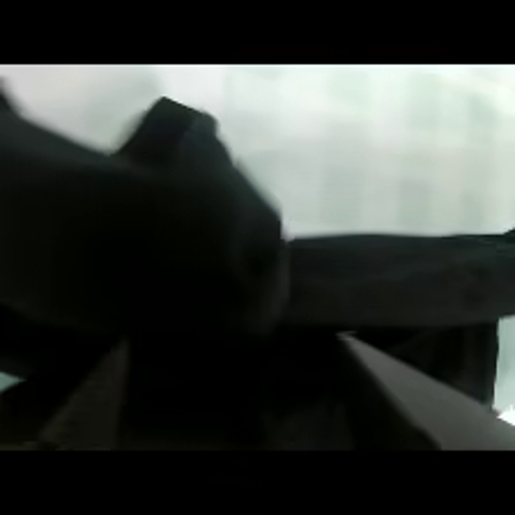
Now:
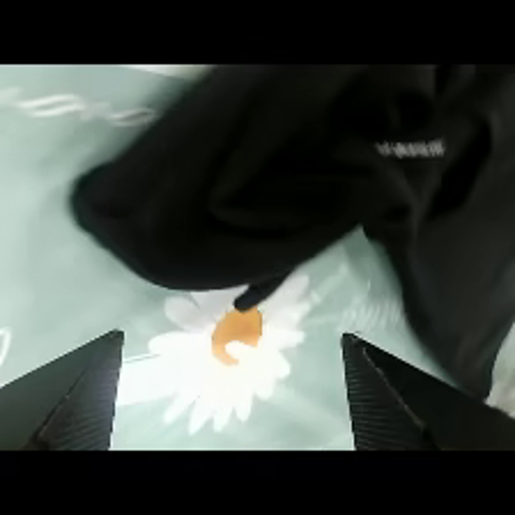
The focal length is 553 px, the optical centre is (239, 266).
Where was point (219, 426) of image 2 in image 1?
out of view
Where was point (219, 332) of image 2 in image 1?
out of view
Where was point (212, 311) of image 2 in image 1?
out of view
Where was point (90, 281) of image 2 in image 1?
out of view
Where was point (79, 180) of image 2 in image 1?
out of view
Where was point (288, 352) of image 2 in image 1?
out of view
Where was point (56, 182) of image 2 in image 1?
out of view
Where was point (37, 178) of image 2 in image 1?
out of view
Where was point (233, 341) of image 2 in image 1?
out of view
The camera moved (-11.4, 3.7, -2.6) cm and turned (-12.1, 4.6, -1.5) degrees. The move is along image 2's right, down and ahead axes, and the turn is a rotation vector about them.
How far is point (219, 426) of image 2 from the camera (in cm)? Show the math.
Same point in image 1: out of view, so can't triangulate
Estimated depth ≈ 33.0 cm
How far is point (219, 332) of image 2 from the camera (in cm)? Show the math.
Same point in image 1: out of view, so can't triangulate
Estimated depth ≈ 30.7 cm
